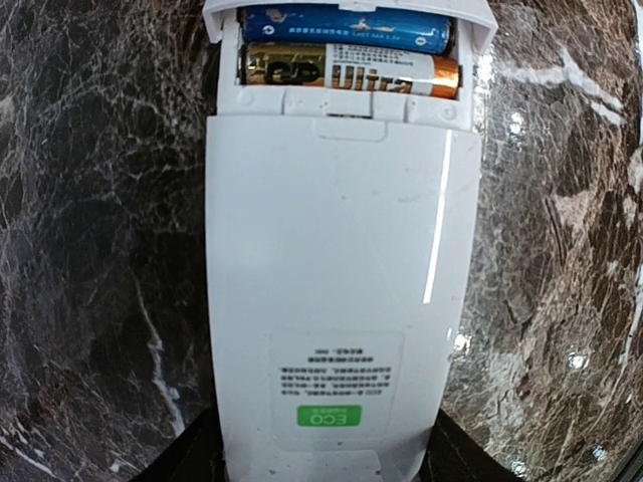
Hand frame: the blue battery at 423,32's up/down offset from the tool axis? (in centimeters) In the gripper's frame, the blue battery at 423,32 sits relative to its pointing line, up or down, at 10.1 centimeters up.
how much left or right till im lined up with the blue battery at 423,32
(in centimeters) Laterally, the blue battery at 423,32 lies away from the gripper tips by 1.9 centimeters right.
Is the green label at 323,416 within a radius of 1 centimeter around the gripper fingertips? Write 1 for yes and 0 for no. 0
